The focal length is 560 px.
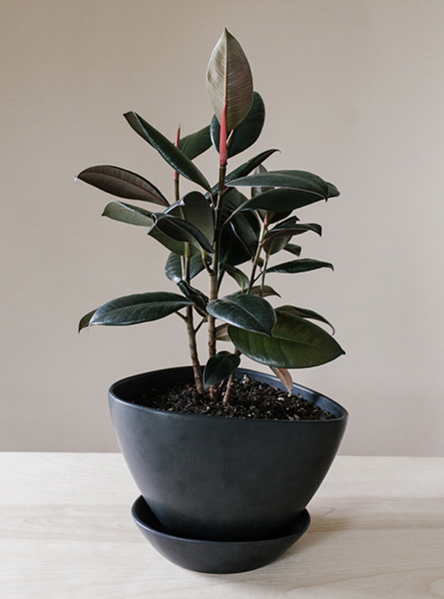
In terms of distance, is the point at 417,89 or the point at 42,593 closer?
the point at 42,593

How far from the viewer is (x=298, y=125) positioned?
2236 mm

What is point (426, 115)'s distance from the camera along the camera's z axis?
2.25 m

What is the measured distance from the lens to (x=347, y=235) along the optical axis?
2268mm

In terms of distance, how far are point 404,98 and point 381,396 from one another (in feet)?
3.94

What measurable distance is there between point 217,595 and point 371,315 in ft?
5.89

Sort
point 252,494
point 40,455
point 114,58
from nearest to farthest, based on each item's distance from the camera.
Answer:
point 252,494 < point 40,455 < point 114,58

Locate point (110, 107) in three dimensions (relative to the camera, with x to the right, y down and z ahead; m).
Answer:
(-0.44, -0.75, 2.22)

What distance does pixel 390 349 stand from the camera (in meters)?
2.30

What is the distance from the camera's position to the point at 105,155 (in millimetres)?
2230

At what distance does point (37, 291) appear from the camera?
2.26 meters

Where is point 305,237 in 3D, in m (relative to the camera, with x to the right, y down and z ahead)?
(0.33, -0.25, 2.26)

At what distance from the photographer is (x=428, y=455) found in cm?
233

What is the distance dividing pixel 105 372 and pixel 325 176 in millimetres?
1187

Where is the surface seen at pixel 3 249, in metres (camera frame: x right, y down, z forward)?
(-0.87, -0.20, 2.24)

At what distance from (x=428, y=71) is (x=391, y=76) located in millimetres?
150

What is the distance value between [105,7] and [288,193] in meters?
1.92

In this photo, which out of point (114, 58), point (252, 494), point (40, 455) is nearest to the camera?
point (252, 494)

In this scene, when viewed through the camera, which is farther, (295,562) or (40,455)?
(40,455)

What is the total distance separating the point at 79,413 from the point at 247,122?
1.83 metres

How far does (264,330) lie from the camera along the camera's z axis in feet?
1.74

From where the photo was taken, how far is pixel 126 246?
7.36ft
